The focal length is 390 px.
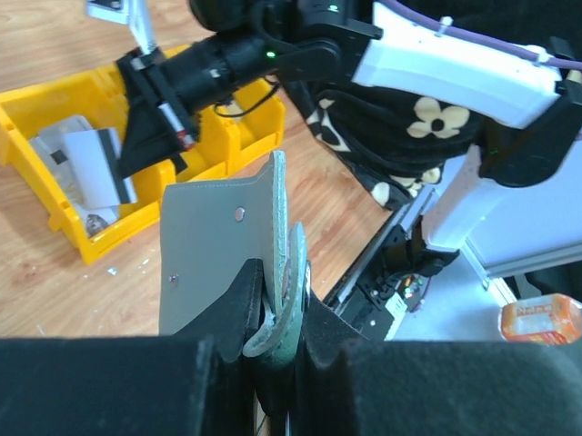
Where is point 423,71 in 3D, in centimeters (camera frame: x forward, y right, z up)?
(34.7, 11.5, 12.9)

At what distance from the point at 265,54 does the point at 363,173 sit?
18.76 inches

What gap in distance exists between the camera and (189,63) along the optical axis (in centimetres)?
35.4

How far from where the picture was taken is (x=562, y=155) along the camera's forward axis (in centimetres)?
38.9

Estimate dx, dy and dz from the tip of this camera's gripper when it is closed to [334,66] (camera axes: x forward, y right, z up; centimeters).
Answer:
(18.3, 4.1, 14.7)

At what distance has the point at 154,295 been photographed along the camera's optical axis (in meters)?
0.465

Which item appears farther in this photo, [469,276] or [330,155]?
[469,276]

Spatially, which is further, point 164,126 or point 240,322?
point 164,126

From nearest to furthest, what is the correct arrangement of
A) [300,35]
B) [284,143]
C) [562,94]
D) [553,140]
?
[300,35] → [562,94] → [553,140] → [284,143]

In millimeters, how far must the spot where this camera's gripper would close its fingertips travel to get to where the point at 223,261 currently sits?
32

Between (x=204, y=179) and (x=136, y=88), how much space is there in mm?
179

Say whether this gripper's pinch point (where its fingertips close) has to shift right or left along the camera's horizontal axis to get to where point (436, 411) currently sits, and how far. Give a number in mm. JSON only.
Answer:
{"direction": "right", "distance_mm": 17}

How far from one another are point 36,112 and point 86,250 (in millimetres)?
160

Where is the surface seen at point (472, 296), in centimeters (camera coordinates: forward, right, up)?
(91.7, 41.9, -18.2)

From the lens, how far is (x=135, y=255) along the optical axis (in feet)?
1.537

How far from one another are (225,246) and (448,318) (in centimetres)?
77.4

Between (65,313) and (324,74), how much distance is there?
353 millimetres

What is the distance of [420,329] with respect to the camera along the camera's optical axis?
29.79 inches

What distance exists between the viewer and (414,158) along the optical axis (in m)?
0.756

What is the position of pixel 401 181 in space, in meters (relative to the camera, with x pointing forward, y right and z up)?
(0.836, 0.232, 0.077)

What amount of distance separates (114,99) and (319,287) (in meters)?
0.399

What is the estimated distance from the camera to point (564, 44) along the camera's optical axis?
38.5 centimetres

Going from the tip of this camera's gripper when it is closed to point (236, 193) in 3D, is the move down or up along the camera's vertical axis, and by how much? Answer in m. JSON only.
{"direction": "up", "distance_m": 0.030}

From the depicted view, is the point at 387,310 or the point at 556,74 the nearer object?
the point at 556,74

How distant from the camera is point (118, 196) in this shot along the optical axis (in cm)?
42.0

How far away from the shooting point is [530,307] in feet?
2.953

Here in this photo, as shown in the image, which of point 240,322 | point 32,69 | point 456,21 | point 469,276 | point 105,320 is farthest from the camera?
point 469,276
